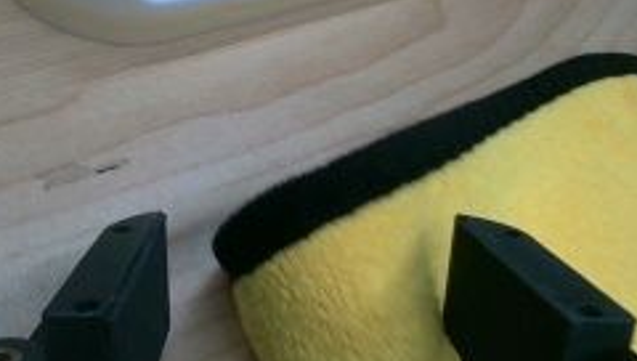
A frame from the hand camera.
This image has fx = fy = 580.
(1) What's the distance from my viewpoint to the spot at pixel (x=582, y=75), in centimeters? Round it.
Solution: 19 centimeters.
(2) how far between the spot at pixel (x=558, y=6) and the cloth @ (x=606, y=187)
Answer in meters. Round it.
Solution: 0.10 meters.
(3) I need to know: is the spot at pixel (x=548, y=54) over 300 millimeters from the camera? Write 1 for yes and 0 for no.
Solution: 0
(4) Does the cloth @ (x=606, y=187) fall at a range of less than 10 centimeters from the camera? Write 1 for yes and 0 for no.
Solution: 0
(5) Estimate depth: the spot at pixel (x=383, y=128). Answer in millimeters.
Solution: 167 millimeters.
